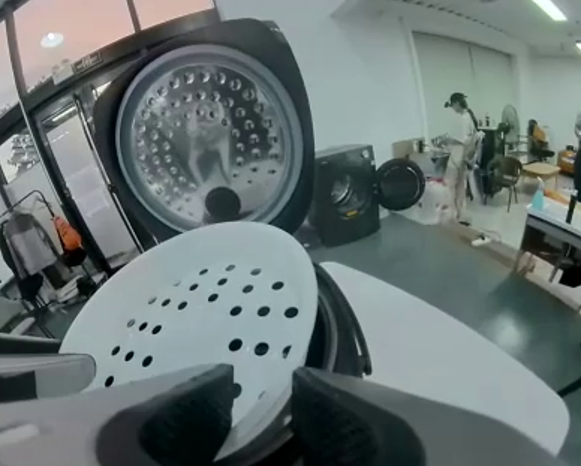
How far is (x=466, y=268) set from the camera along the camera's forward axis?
1545mm

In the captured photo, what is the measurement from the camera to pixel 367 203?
2044 mm

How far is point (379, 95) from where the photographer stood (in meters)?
2.56

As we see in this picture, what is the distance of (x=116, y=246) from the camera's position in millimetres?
2459

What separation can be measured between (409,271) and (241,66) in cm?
181.1

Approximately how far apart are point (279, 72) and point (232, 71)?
1.89 inches

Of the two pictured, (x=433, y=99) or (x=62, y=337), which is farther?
(x=433, y=99)

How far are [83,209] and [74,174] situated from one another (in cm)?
44.9

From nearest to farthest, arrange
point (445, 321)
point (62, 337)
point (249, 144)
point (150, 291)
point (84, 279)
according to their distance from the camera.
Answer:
point (150, 291) → point (249, 144) → point (445, 321) → point (62, 337) → point (84, 279)

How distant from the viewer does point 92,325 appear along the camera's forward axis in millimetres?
158

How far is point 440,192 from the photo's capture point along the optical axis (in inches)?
85.90

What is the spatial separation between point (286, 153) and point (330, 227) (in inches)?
72.32

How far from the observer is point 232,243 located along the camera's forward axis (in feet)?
0.57

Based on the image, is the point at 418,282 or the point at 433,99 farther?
the point at 433,99

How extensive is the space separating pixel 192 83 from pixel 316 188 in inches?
69.95

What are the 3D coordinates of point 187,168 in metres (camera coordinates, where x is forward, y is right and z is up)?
(0.256, -0.123, 0.081)

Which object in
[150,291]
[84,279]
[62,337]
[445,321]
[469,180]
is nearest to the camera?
[150,291]

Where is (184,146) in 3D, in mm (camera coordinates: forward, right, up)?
(242, -121, 105)

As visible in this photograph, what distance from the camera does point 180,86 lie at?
0.21m

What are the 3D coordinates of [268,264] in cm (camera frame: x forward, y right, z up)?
(15.9, -1.5, -2.2)

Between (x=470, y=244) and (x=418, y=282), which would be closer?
(x=418, y=282)

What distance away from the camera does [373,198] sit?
2.04m

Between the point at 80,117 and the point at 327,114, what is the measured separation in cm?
285.1
